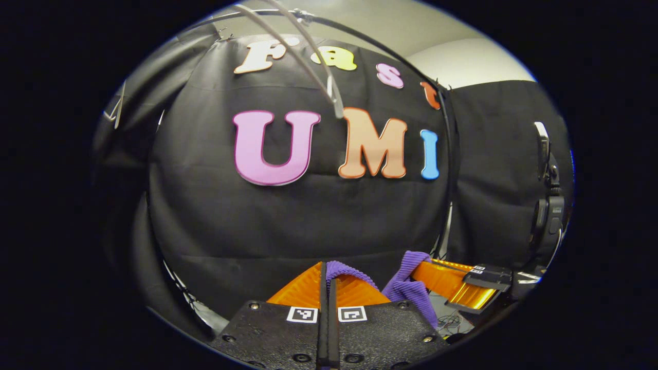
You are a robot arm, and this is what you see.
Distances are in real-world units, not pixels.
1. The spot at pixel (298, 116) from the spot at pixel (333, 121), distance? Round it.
About 12 centimeters
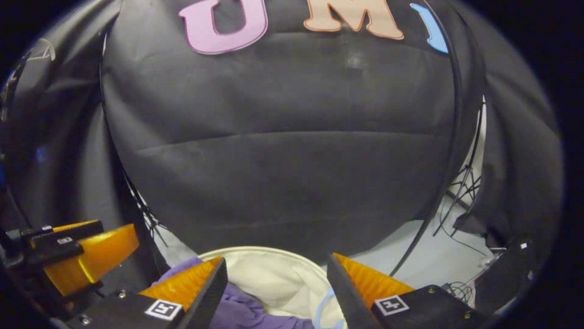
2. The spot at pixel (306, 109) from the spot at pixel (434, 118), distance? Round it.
About 46 centimeters
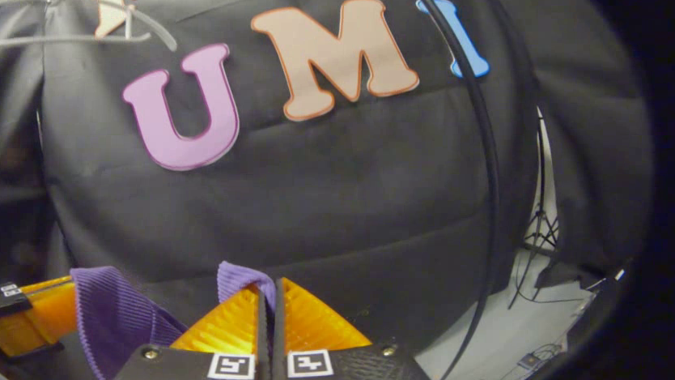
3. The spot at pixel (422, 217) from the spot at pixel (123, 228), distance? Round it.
About 72 centimeters
